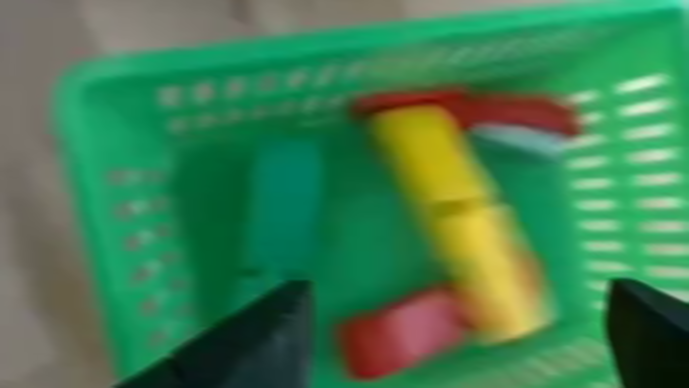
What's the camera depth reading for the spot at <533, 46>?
Approximately 6.0 inches.
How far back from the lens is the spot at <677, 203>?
Approximately 6.5 inches.
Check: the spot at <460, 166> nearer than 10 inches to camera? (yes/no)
Yes.
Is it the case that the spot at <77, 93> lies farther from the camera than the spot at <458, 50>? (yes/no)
No.
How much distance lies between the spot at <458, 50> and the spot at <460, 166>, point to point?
Approximately 1.4 inches.
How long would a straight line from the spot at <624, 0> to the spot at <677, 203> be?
Approximately 2.5 inches.
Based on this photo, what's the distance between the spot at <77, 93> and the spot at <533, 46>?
Approximately 4.2 inches.
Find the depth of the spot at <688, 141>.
Approximately 6.2 inches.
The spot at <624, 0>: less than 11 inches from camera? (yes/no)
Yes.
